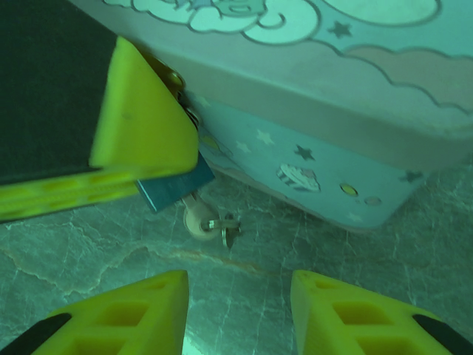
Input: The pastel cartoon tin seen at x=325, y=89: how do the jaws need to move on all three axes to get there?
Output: right 1.7 centimeters / up 6.3 centimeters / back 0.9 centimeters
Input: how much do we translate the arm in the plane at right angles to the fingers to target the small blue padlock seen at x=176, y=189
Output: left 2.1 centimeters / up 2.7 centimeters
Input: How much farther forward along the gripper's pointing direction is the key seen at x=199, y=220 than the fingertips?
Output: 1.0 centimeters
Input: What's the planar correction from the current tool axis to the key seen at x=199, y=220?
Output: left 1.3 centimeters / up 1.8 centimeters
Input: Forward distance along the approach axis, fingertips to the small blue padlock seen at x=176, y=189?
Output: 1.4 centimeters
